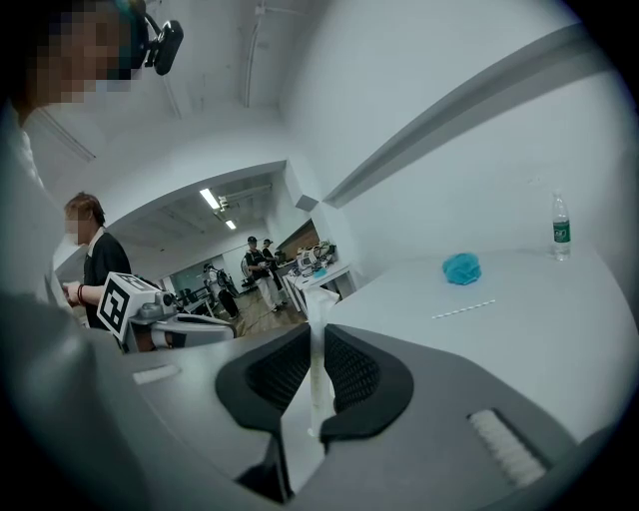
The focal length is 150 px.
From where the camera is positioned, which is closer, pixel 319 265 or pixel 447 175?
pixel 447 175

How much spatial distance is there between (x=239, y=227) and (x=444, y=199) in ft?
19.275

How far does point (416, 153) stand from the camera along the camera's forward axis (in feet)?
2.413

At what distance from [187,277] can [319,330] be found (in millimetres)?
6312

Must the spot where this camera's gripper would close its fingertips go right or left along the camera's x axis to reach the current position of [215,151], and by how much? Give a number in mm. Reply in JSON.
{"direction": "left", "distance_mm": 1193}

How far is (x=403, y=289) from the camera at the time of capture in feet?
1.928

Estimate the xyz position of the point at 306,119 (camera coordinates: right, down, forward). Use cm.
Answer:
(-14.6, -140.6, 129.6)

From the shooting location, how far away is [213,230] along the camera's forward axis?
4853 millimetres

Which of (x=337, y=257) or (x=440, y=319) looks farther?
(x=337, y=257)

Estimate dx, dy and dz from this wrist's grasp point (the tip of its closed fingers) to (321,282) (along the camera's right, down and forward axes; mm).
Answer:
(27, 230, 1225)

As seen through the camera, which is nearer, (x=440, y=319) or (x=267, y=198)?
(x=440, y=319)

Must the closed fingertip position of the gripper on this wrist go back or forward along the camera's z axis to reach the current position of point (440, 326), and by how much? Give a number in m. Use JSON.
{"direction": "forward", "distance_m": 0.209}

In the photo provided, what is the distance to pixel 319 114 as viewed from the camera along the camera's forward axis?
110.9 centimetres

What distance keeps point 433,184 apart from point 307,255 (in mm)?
1229

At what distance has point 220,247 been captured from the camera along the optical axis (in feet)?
16.068

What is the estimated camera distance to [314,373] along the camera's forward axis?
3.90 inches

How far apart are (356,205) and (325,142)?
26.09 inches

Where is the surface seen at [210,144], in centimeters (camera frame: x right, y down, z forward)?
(-128.8, -126.2, 131.6)

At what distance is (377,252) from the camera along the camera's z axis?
55.00 inches

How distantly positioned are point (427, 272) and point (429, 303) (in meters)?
0.255

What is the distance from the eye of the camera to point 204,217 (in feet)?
14.708

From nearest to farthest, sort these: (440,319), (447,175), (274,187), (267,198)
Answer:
1. (440,319)
2. (447,175)
3. (274,187)
4. (267,198)

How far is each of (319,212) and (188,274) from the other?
544.4 cm

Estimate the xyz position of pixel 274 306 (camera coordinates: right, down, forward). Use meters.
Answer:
(-0.988, 1.202, 3.076)

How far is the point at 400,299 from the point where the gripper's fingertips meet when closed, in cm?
55.2

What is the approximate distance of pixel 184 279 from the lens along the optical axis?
165.37 inches

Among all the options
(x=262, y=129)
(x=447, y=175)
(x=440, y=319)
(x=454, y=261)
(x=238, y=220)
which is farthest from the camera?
(x=238, y=220)
